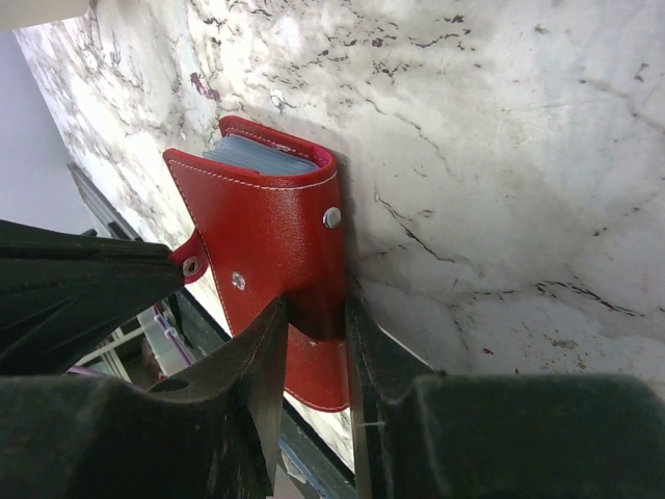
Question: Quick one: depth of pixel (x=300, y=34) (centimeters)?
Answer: 11.2 centimeters.

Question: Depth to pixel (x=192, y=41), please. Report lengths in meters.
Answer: 0.161 meters.

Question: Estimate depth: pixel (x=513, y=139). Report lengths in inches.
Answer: 3.1 inches.

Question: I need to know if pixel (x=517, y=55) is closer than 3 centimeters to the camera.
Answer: No.

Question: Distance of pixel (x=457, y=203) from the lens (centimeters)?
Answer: 9.7 centimeters.

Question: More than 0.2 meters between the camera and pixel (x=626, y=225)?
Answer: No.

